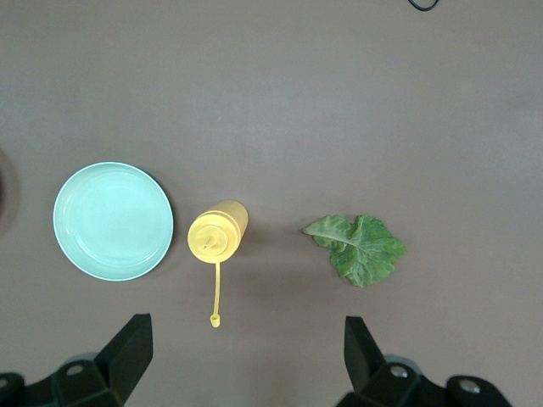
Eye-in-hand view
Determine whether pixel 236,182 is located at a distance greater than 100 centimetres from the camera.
No.
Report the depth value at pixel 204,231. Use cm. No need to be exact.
39 centimetres.
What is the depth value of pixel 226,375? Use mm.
592 millimetres.
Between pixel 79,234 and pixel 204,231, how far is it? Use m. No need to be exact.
0.30 metres.
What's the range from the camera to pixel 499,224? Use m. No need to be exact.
0.56 metres.
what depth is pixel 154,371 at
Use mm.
592 millimetres.
